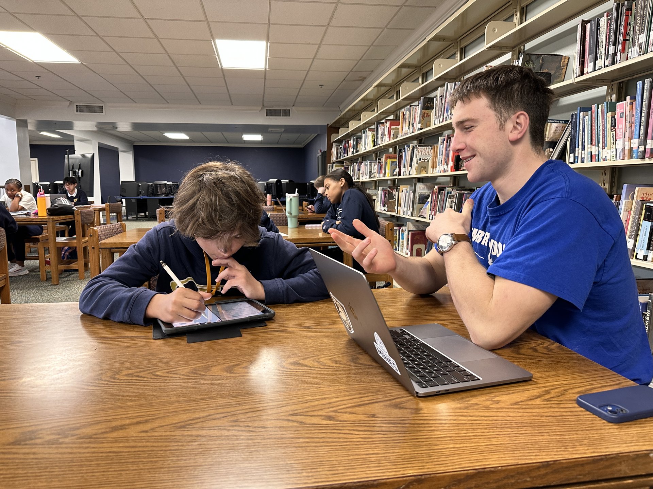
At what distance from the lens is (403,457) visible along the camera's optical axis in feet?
1.57

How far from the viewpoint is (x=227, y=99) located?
766 cm

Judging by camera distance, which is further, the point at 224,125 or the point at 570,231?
the point at 224,125

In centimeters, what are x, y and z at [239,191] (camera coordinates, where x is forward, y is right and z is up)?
(112, -24, 15)

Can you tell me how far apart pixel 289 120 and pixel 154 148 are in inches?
321

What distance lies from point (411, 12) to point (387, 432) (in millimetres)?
4241

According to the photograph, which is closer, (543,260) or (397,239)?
(543,260)

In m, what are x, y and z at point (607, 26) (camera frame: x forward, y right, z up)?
(1.70, 1.16, 0.90)

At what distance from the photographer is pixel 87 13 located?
391 centimetres

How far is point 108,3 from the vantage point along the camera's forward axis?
12.2ft

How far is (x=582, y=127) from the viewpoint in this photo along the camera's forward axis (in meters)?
1.81

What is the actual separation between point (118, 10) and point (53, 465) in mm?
4481

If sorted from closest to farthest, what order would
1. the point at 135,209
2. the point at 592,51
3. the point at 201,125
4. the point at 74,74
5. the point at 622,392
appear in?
the point at 622,392
the point at 592,51
the point at 74,74
the point at 201,125
the point at 135,209

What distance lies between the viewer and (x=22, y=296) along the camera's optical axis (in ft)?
12.4

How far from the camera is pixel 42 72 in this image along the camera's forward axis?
5.92 m

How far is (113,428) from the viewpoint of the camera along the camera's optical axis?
1.74 ft

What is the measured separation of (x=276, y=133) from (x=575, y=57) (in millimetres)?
9894

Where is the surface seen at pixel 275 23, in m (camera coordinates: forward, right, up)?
(4.17, -0.52, 2.25)

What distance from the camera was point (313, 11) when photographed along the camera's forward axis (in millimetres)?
3873

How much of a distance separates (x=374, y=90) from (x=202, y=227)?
4552 mm

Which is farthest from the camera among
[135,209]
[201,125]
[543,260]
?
[135,209]

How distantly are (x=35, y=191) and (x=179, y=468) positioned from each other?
1135 cm

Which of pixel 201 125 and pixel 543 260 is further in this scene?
pixel 201 125
